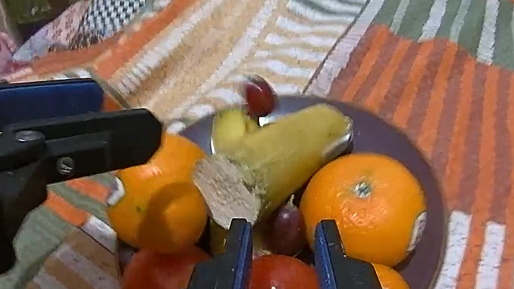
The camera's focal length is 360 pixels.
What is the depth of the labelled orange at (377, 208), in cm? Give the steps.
Real size ≈ 6.0 cm
Endpoints: (306, 189), (425, 222)
Size in the image = √((425 - 306)² + (222 - 189)²) = 123 px
Depth = focal length · real size / size in the image = 360 · 6.0 / 123 = 17.6 cm
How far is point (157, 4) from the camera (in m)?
0.353
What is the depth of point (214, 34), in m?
0.355
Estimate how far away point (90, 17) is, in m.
0.779
